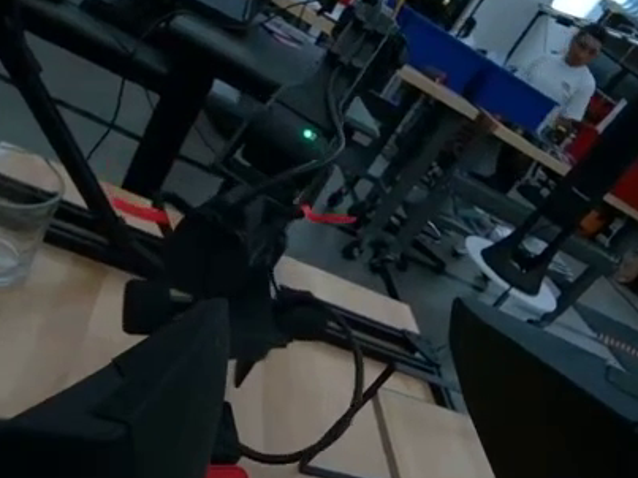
Operator: the depth at pixel (312, 155)? Answer in a sentence.
Robot: Pixel (312, 155) sits about 0.40 metres away.
Operator: Please report the distance between the lens and pixel (40, 208). Tell me briefly.
Robot: Close to 0.51 metres.
Operator: Out of pixel (78, 95) and pixel (521, 280), which one is the farther away? Answer in a sentence.
Robot: I think pixel (78, 95).
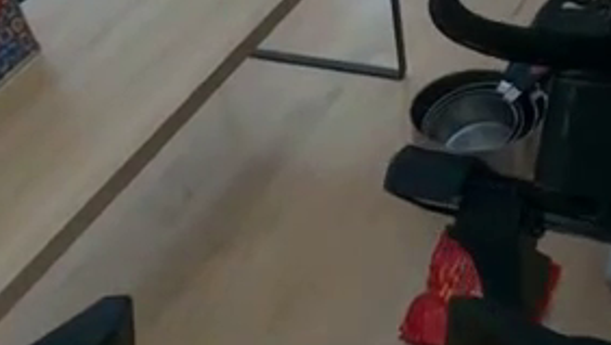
Operator: the depth at pixel (399, 237)? Answer in a sentence.
Robot: Pixel (399, 237) sits about 0.46 metres away.
Operator: Please report the distance between the lens and pixel (217, 113). Tell me briefly.
Robot: Close to 0.60 metres.
Operator: Out of pixel (443, 313) and pixel (133, 235), which one is the farther away? Answer in a sentence.
Robot: I think pixel (133, 235).
